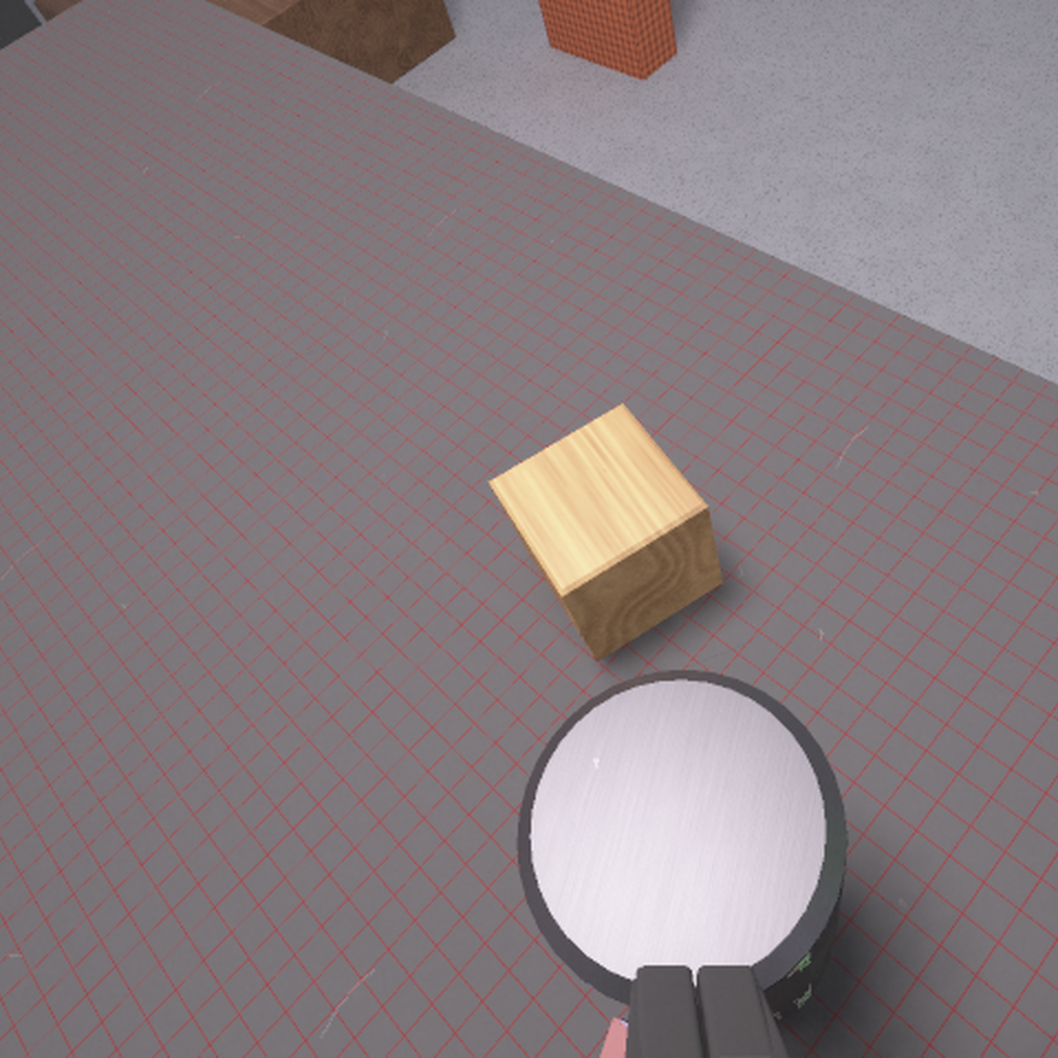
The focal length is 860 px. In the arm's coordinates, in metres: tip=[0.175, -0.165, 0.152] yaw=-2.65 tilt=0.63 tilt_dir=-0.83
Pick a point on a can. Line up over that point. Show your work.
Can: pixel (686, 836)
Where the gripper would land if it went straight down: (752, 1032)
Gap right in the picture ~ -0.002 m
Gap up in the picture ~ 0.030 m
Picture right, in the arm's axes = (cos(yaw), sin(yaw)) = (cos(-2.65), sin(-2.65)) = (-0.882, -0.472)
Picture up, in the arm's axes = (-sin(yaw), cos(yaw)) = (0.472, -0.882)
Move = gap right * picture right + gap up * picture up = -0.002 * (-0.882, -0.472) + 0.030 * (0.472, -0.882) = (0.016, -0.026) m
Target = tip + move = (0.175, -0.165) + (0.016, -0.026) = (0.191, -0.191) m
Distance to move = sqrt(0.016**2 + (-0.026)**2) = 0.031 m
Lined up before moving (within 0.02 m)? 0.031 >= 0.02, so no
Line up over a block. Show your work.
Block: pixel (611, 530)
Where the gripper would land if it went straight down: (752, 1032)
Gap right in the picture ~ -0.030 m
Gap up in the picture ~ 0.143 m
Picture right, in the arm's axes = (cos(yaw), sin(yaw)) = (cos(-2.65), sin(-2.65)) = (-0.882, -0.472)
Picture up, in the arm's axes = (-sin(yaw), cos(yaw)) = (0.472, -0.882)
Move = gap right * picture right + gap up * picture up = -0.030 * (-0.882, -0.472) + 0.143 * (0.472, -0.882) = (0.094, -0.112) m
Target = tip + move = (0.175, -0.165) + (0.094, -0.112) = (0.269, -0.277) m
Distance to move = sqrt(0.094**2 + (-0.112)**2) = 0.146 m
Lined up before moving (within 0.02 m)? 0.146 >= 0.02, so no
